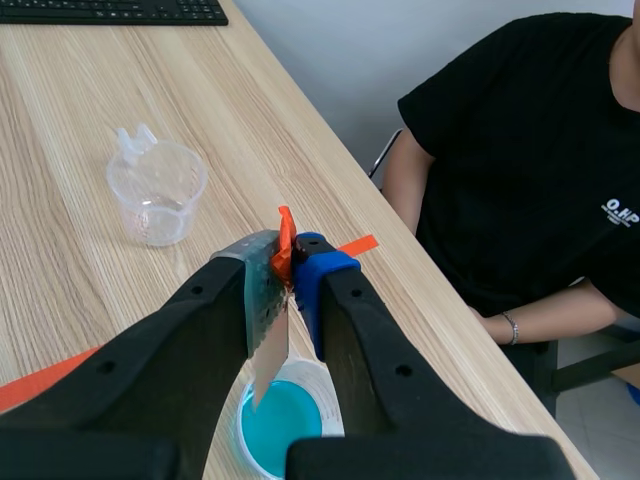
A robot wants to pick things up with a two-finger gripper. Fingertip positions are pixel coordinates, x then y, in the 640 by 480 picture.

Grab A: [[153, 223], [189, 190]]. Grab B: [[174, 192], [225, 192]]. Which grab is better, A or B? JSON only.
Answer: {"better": "B", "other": "too_narrow"}

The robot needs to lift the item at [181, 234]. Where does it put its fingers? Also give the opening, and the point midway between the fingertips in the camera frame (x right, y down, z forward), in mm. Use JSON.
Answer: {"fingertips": [[165, 248], [170, 204]], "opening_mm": 54, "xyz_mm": [-159, -13, 393]}

